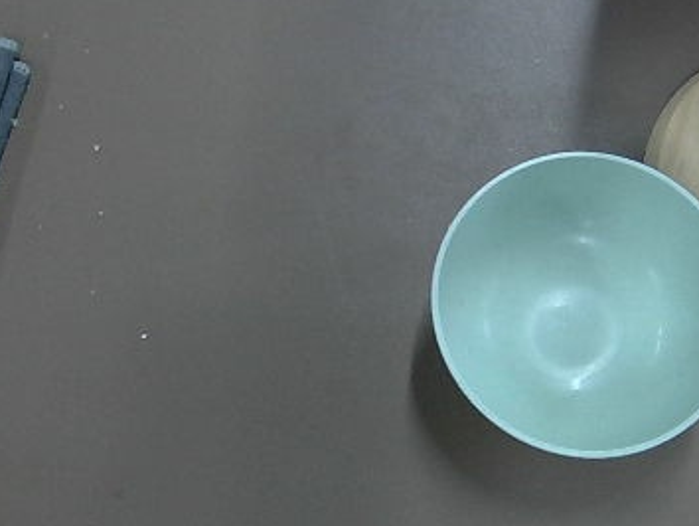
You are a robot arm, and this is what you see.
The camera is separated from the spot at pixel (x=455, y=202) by 0.459 metres.
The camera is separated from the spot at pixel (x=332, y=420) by 0.435 metres.
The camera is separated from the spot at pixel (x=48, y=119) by 0.486 metres.
